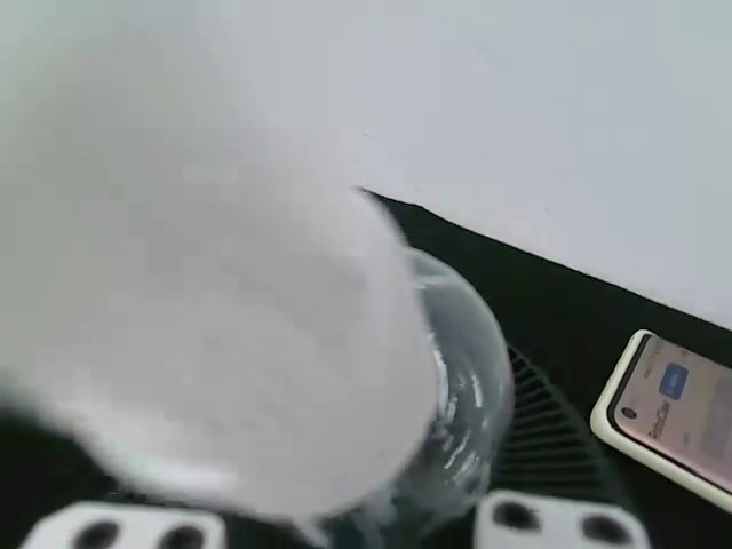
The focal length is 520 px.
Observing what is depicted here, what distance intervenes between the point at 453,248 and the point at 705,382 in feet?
0.46

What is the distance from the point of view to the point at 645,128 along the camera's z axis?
0.28m

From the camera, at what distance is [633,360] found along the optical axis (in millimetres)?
221

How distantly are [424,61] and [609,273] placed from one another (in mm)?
172

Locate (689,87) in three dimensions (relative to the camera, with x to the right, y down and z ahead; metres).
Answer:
(0.162, -0.089, 0.256)

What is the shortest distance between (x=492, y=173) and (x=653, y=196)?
0.09m

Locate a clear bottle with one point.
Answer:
(463, 390)

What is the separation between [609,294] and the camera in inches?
10.92

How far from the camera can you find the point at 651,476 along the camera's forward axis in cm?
17.9

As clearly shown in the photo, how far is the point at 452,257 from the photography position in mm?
298

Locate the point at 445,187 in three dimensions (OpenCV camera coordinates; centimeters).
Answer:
(5.8, -5.4, 34.8)

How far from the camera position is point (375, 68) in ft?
1.11

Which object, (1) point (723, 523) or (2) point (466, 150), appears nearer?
(1) point (723, 523)

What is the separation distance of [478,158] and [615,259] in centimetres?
10.2

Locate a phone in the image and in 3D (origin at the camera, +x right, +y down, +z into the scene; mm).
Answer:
[669,413], at (117, 55, 196)

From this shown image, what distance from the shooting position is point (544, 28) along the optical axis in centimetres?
27.8

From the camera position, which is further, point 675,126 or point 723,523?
point 675,126

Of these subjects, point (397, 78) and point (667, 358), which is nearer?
point (667, 358)

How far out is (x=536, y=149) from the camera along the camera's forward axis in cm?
30.9
